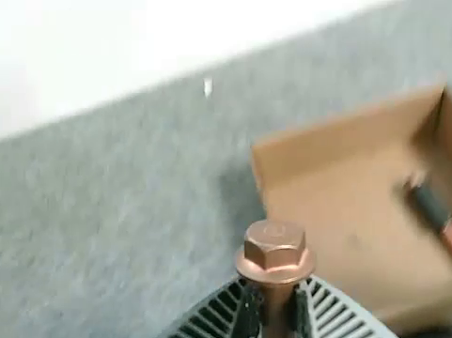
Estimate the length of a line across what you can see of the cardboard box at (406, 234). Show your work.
True span ≈ 15.8 cm
Edges: (367, 109), (434, 323)
Span in the image = sqrt((434 - 367)^2 + (323 - 109)^2) = 224 px
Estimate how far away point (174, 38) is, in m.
0.408
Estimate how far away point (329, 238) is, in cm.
31.9
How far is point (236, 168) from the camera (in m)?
0.368
